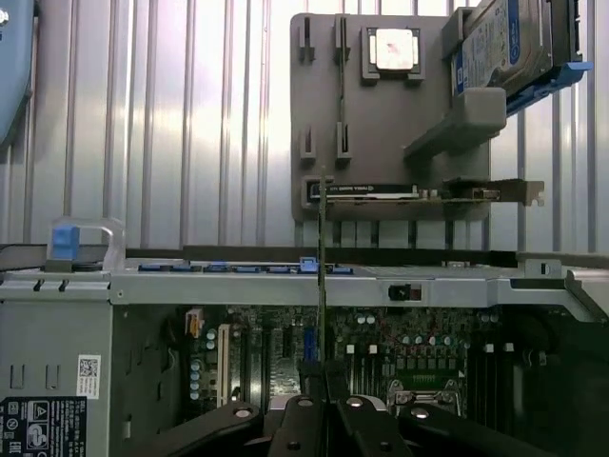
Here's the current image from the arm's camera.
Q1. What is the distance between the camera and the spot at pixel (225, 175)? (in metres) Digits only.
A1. 0.387

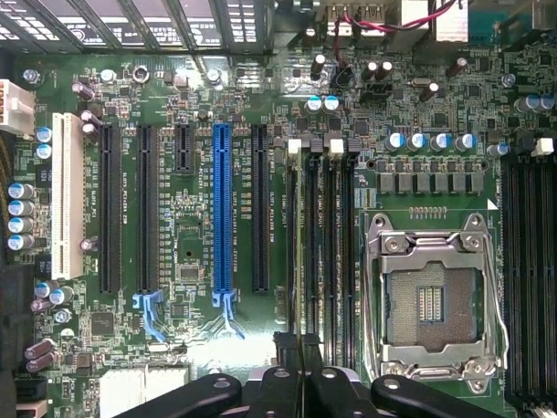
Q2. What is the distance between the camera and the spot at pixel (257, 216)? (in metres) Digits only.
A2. 0.199

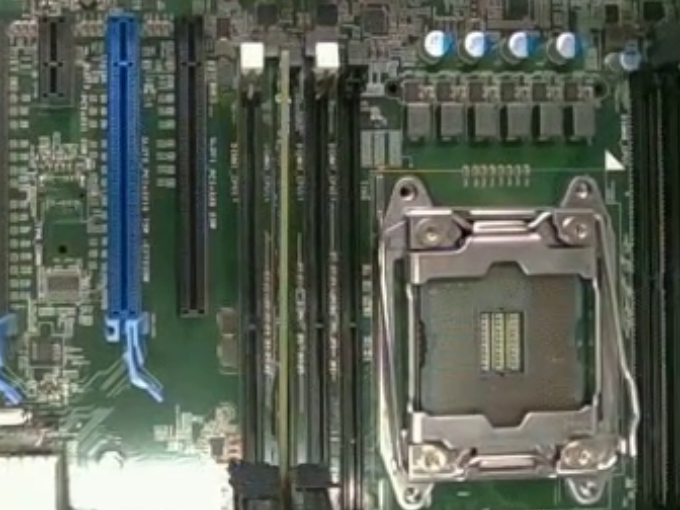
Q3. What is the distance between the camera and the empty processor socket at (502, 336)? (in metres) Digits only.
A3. 0.257

